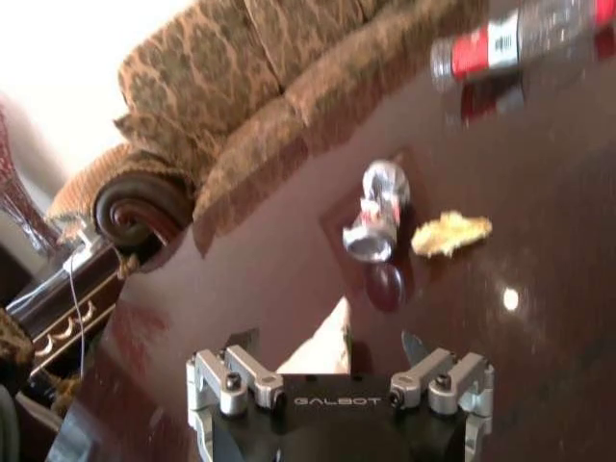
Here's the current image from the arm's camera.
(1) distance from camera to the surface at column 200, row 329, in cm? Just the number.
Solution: 46.5
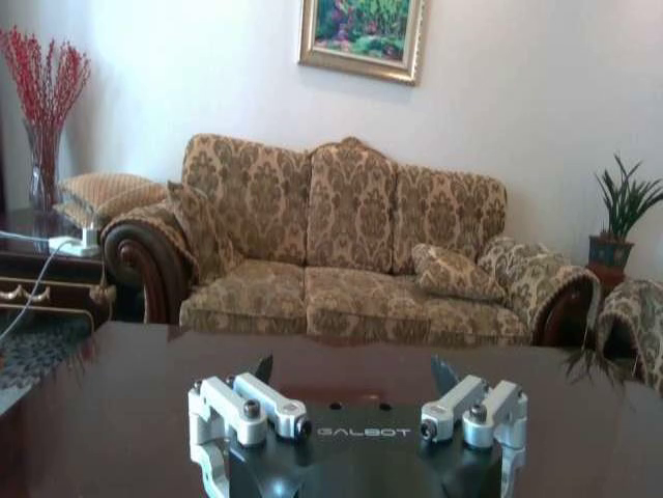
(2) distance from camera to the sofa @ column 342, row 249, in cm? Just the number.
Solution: 202.0
